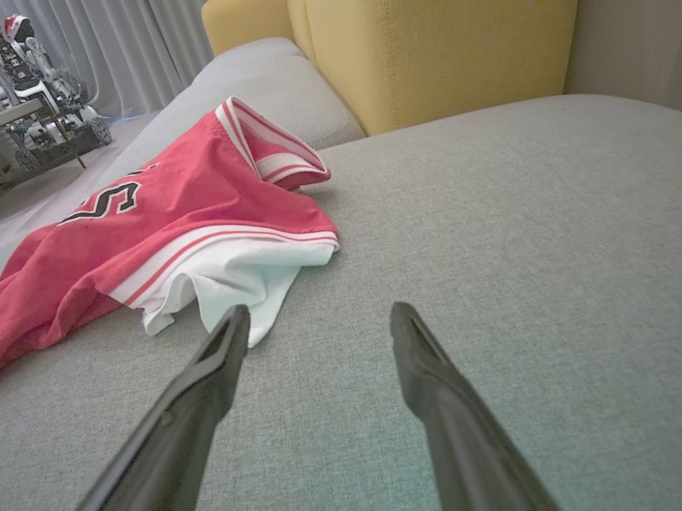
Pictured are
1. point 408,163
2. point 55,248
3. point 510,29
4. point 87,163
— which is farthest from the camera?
point 87,163

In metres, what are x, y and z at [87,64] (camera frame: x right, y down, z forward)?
(-2.190, -1.666, 2.833)

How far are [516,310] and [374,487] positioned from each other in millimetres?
113

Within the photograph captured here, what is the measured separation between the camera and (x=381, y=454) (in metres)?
0.15

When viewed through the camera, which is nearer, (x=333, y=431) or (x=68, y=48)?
(x=333, y=431)

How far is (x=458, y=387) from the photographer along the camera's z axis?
7.5 cm

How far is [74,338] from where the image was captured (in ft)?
0.76

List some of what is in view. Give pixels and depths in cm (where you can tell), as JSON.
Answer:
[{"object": "yellow backrest", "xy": [442, 57], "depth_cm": 51.0}, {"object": "garment", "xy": [143, 233]}]

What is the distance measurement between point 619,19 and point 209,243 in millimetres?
574

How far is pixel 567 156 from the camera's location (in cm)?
30.4

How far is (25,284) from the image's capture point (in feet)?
0.71

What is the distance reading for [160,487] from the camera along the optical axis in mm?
56

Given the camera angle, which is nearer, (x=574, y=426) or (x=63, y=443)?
(x=574, y=426)

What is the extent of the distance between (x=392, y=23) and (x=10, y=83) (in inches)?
109.57

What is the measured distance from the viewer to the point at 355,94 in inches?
26.53

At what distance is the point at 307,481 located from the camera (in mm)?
150

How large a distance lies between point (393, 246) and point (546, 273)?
0.09 meters

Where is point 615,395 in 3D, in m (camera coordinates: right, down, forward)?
(0.116, 0.059, 0.154)
